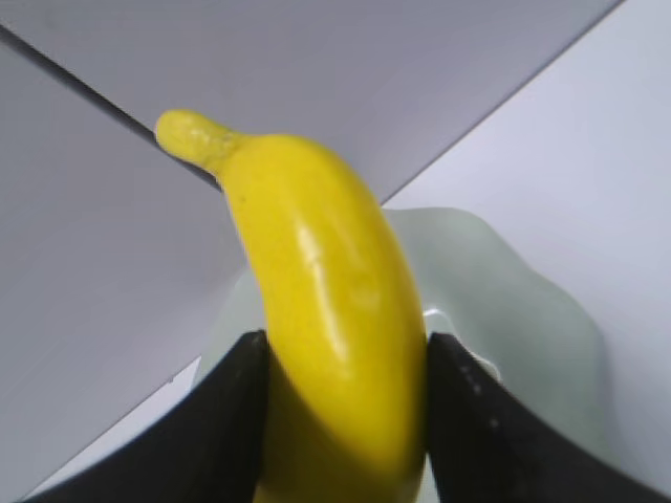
**Question:** Which one's further back, the spot at pixel (614, 474) or the banana at pixel (324, 315)?
A. the spot at pixel (614, 474)
B. the banana at pixel (324, 315)
**Answer:** B.

**Question:** How far back from the lens is the spot at pixel (81, 431)?
A. 0.363 metres
B. 0.565 metres
C. 1.370 metres
D. 0.880 metres
**Answer:** A.

**Question:** Now determine: the spot at pixel (492, 265) or the spot at pixel (622, 478), which is farther from the camera?
A. the spot at pixel (492, 265)
B. the spot at pixel (622, 478)
**Answer:** A.

**Question:** Find the distance between the spot at pixel (651, 71) and the camera.
A. 0.322 metres
B. 0.211 metres
**Answer:** A.

